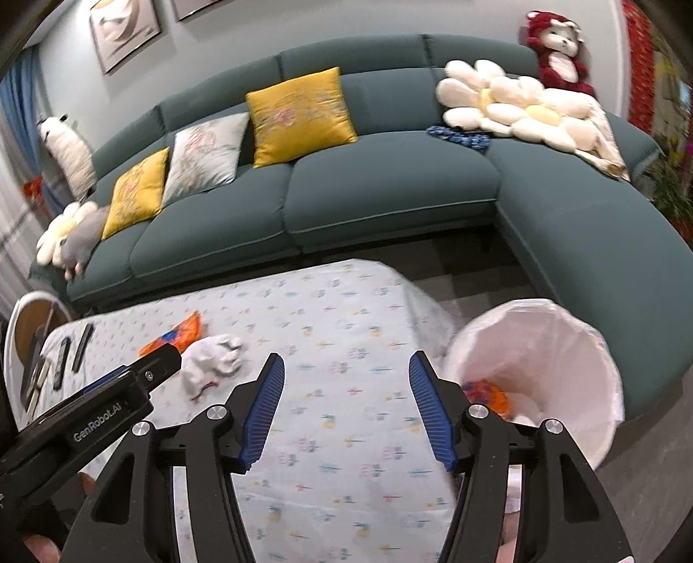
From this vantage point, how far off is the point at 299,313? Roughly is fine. 41 cm.
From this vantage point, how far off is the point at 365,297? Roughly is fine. 41 cm.
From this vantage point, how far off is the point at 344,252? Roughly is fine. 114 cm.
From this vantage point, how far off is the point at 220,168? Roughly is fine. 95 cm.
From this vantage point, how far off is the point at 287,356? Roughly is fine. 36 cm.
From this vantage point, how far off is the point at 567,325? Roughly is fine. 28 cm.
